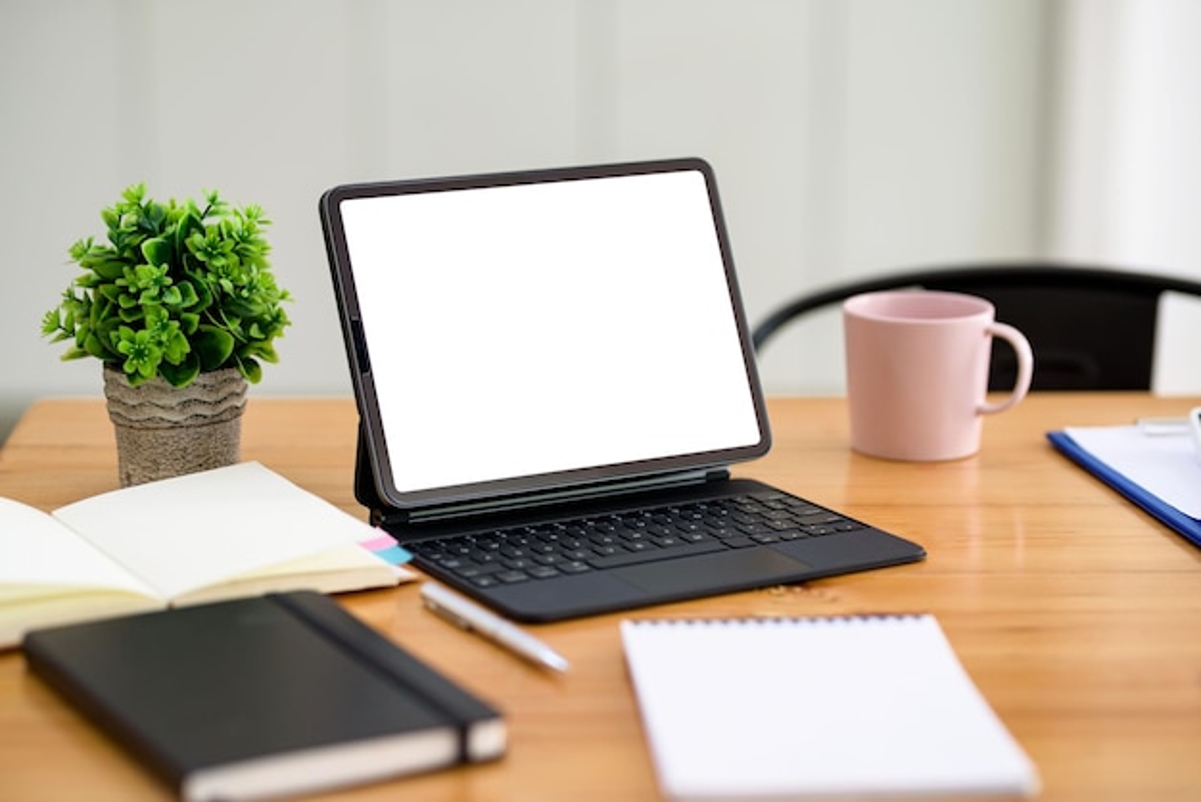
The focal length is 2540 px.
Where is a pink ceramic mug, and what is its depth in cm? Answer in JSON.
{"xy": [923, 373], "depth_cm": 145.9}
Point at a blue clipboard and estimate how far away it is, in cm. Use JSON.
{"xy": [1129, 488], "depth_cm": 139.9}
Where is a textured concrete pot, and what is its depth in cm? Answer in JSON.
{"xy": [175, 424], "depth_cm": 134.3}
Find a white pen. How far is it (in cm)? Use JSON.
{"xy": [490, 626], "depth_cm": 115.1}
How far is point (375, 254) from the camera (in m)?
1.315
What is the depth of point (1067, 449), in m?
1.491
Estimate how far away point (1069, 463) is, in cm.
148.3
